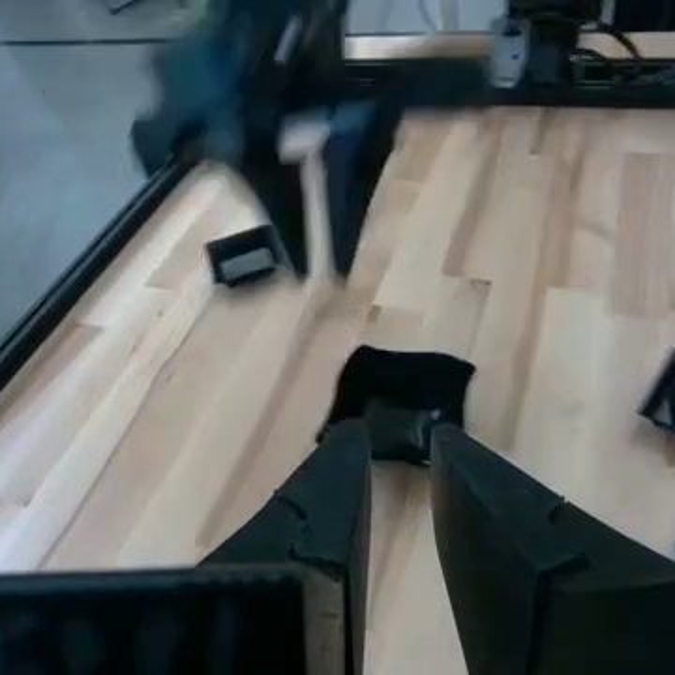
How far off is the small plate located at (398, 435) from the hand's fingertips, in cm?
About 29.2 centimetres straight-line.
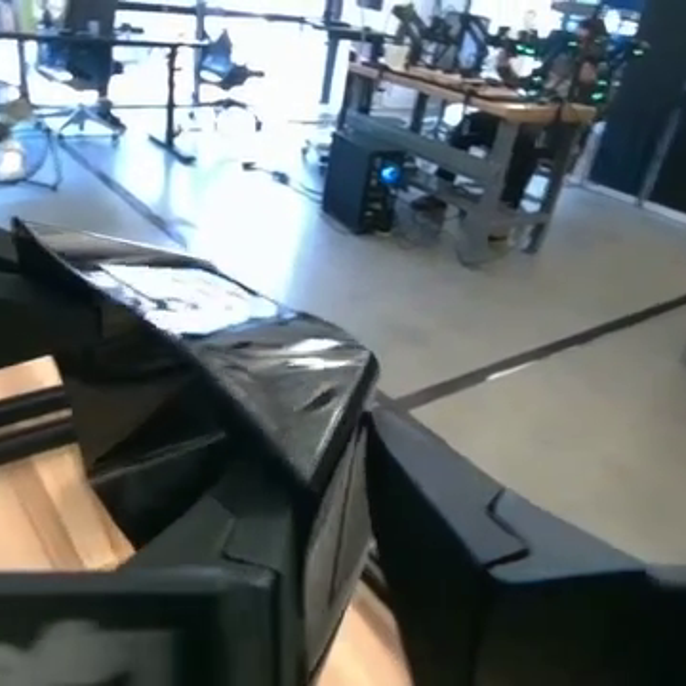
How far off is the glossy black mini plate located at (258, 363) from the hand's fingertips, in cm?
About 2.1 centimetres straight-line.
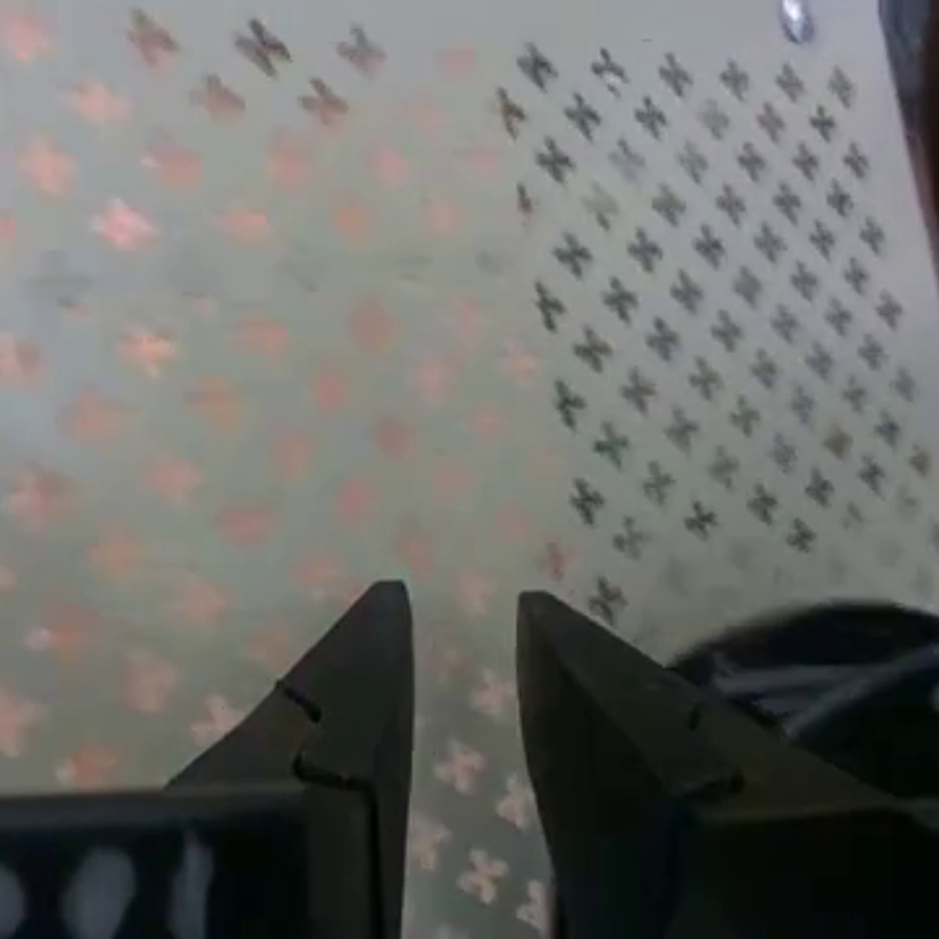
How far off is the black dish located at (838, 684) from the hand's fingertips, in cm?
About 5.9 centimetres straight-line.
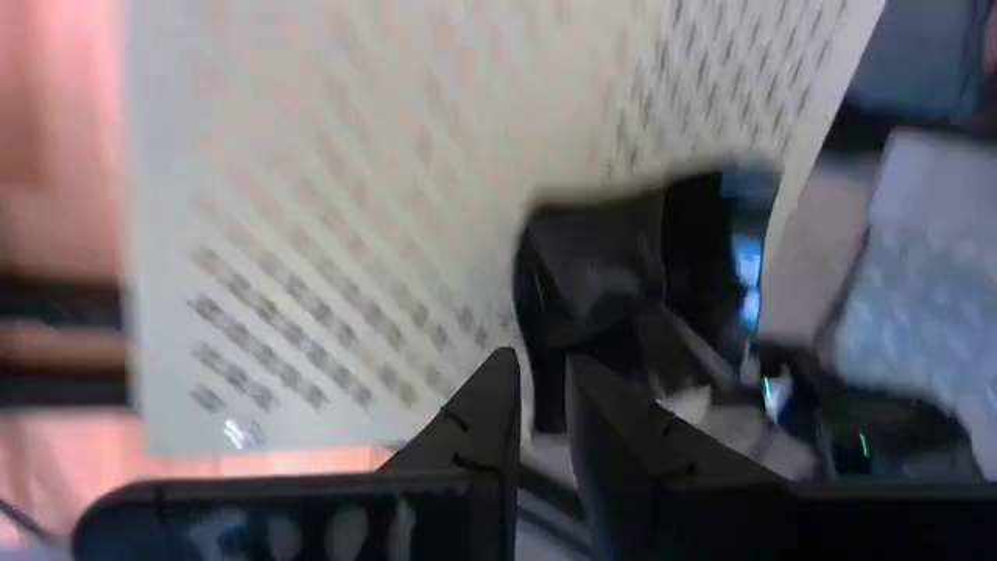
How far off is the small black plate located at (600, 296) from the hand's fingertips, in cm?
About 4.8 centimetres straight-line.
